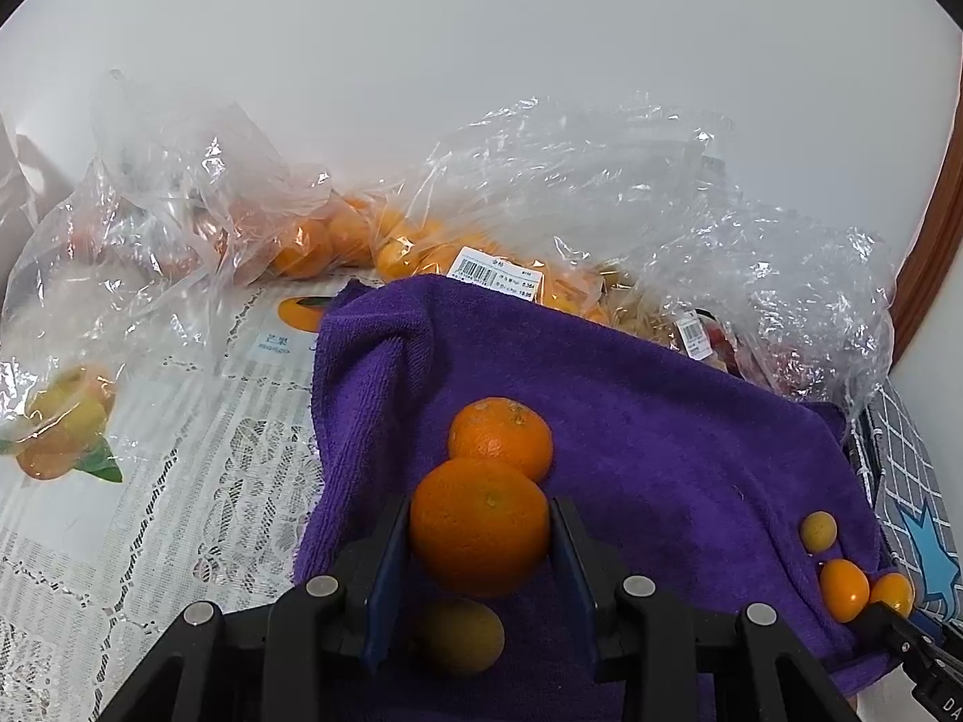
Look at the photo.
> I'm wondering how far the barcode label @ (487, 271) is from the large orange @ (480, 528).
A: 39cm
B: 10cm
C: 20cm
C
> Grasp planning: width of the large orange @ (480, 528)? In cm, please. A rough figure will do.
4cm
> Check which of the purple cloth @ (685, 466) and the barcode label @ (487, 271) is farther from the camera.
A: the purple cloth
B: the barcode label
B
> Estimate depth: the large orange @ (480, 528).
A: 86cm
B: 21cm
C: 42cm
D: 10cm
D
